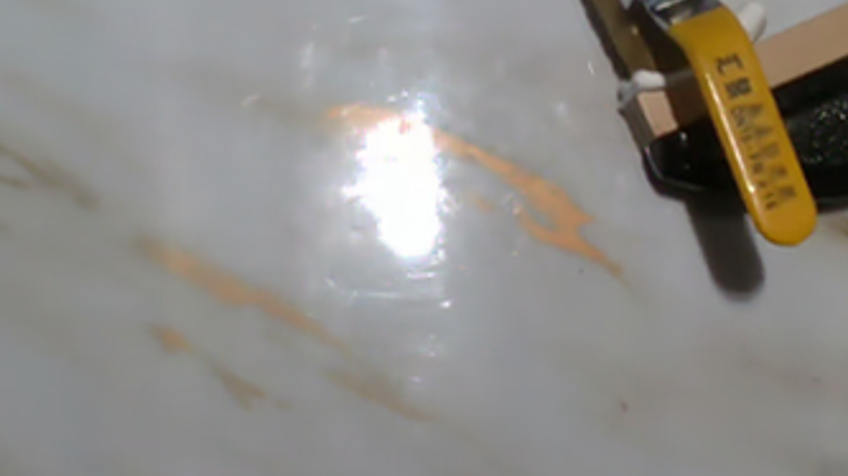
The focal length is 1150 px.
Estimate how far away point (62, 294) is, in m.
0.369
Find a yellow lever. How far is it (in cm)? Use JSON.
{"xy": [711, 39], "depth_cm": 31.0}
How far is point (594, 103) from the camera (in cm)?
37.2
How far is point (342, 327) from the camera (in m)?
0.368
